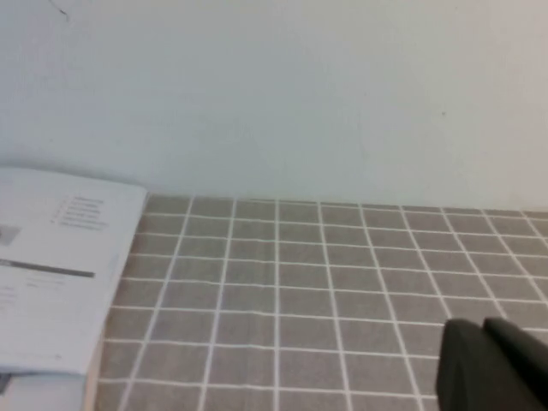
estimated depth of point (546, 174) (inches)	23.2
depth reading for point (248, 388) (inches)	13.7
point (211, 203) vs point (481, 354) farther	point (211, 203)
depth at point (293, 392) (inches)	13.7
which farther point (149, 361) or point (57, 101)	point (57, 101)
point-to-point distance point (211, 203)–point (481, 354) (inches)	19.4
